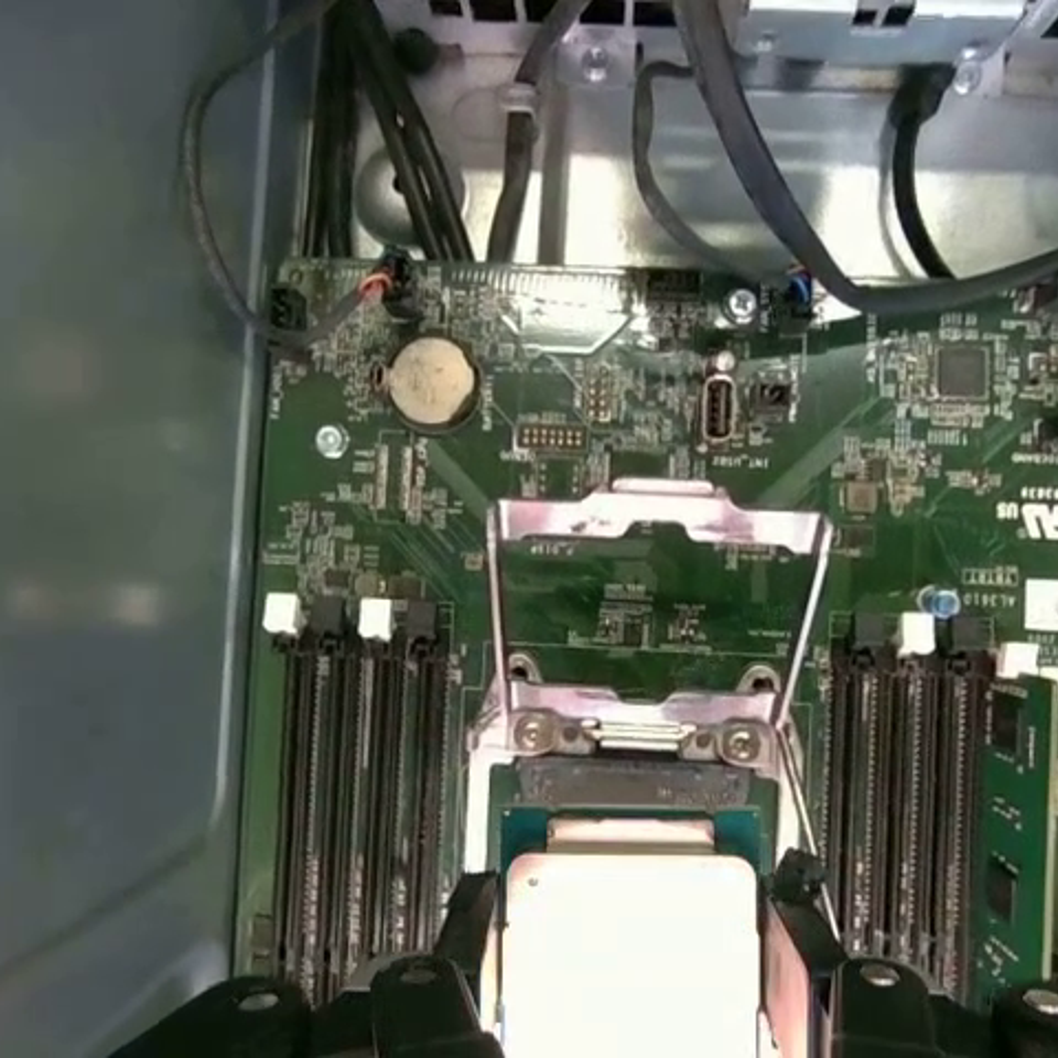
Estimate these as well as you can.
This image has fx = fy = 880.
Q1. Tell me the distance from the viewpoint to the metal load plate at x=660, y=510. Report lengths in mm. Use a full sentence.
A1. From the viewpoint of this photo, the metal load plate at x=660, y=510 is 153 millimeters away.

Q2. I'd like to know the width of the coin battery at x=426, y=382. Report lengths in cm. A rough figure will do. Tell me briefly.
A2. The coin battery at x=426, y=382 is approximately 2 centimeters in width.

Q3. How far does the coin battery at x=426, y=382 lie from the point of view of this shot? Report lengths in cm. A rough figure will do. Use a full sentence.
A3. The coin battery at x=426, y=382 lies at roughly 20 centimeters from the camera.

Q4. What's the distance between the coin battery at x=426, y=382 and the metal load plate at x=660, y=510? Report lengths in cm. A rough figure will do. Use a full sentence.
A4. Measured in 3D, the distance from the coin battery at x=426, y=382 to the metal load plate at x=660, y=510 is 7 centimeters.

